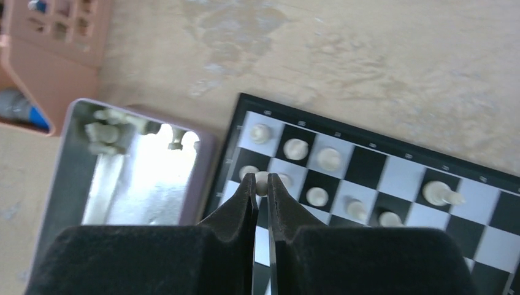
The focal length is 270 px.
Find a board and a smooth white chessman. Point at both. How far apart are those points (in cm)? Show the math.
Board: at (381, 176), depth ≈ 22.8 cm
Smooth white chessman: at (439, 195), depth ≈ 21.8 cm
Difference across the image ≈ 4.6 cm
Depth difference = 22.8 - 21.8 = 1.0 cm
Total distance = √(difference across the image² + depth difference²) = √(4.6² + 1.0²) = 4.7 cm
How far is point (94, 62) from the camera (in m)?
0.257
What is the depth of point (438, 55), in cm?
23.8
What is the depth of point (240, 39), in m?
0.253
